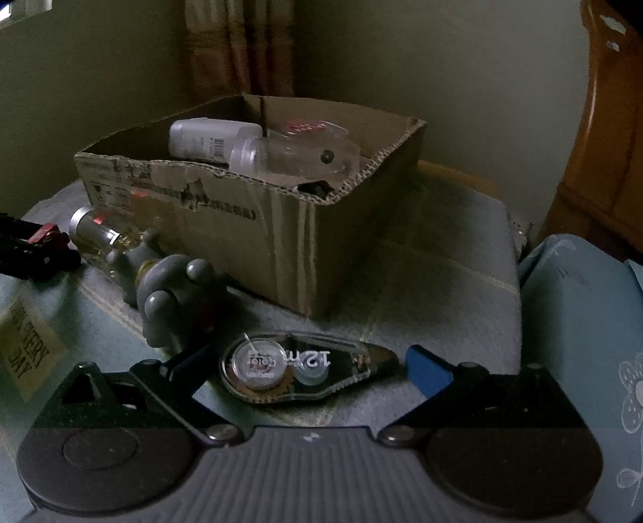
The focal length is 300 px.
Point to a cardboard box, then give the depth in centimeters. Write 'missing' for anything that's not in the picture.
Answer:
[241, 225], 14.2 cm
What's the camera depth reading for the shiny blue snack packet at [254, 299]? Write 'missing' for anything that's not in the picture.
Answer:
missing
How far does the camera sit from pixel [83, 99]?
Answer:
39.4 cm.
